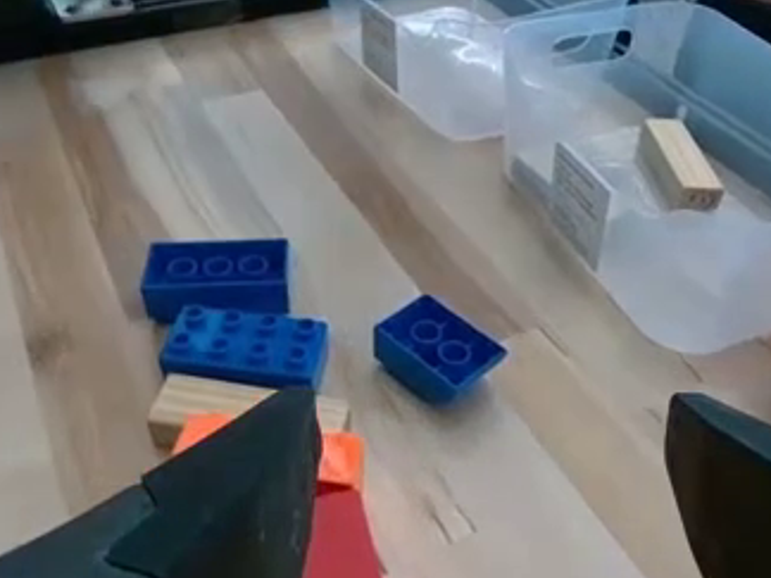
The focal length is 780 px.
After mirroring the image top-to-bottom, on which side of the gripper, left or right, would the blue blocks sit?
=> left
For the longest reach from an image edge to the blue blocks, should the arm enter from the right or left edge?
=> right
